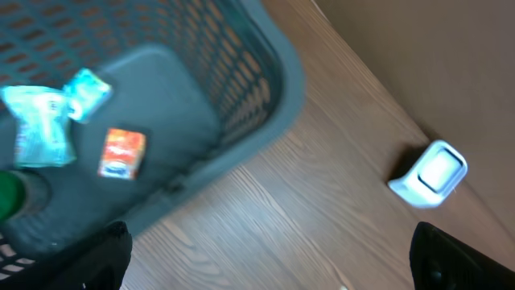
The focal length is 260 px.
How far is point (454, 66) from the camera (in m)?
0.481
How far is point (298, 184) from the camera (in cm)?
52.8
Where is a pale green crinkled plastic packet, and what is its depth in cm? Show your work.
Position in the image: (36, 104)
Edges: (33, 86), (42, 166)
Span in pixels = √((42 - 33)² + (166 - 86)²) = 81 px
True span ≈ 11.6 cm
Depth = focal length × true span / span in pixels = 260 × 11.6 / 81 = 37.2 cm
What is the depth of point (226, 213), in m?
0.486
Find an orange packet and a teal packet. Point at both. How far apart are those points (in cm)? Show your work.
Orange packet: pixel (124, 146), depth ≈ 40.9 cm
Teal packet: pixel (86, 89), depth ≈ 40.3 cm
Offset in the image plane ≈ 10.6 cm
Depth offset = 40.9 - 40.3 = 0.6 cm
Total distance = √(offset in the image plane² + depth offset²) = √(10.6² + 0.6²) = 10.6 cm
